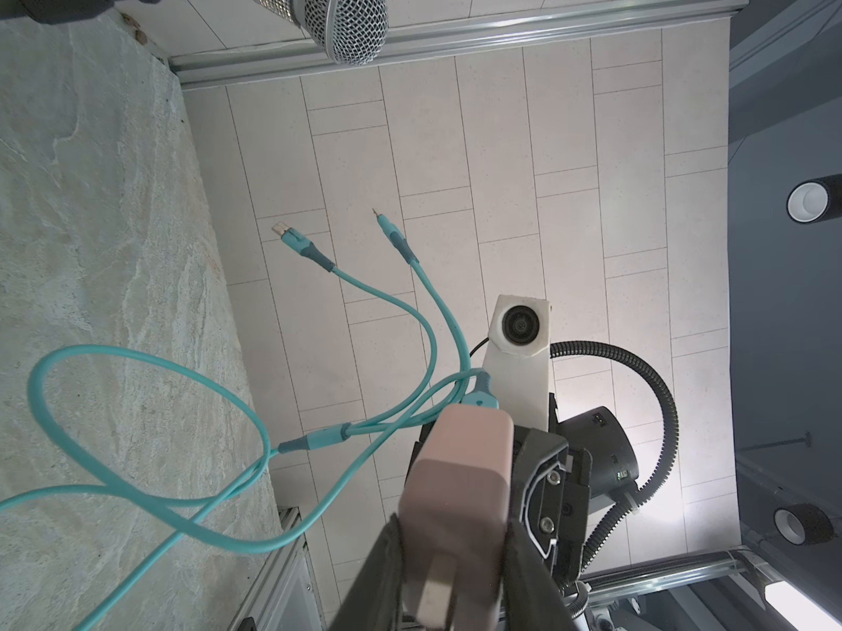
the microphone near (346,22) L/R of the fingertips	Left
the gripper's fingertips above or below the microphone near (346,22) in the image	Below
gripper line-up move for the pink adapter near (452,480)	0 cm to the right, 2 cm up
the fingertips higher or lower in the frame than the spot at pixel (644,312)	Lower
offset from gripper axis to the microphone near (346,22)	6 cm to the left, 14 cm up
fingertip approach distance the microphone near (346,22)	19 cm
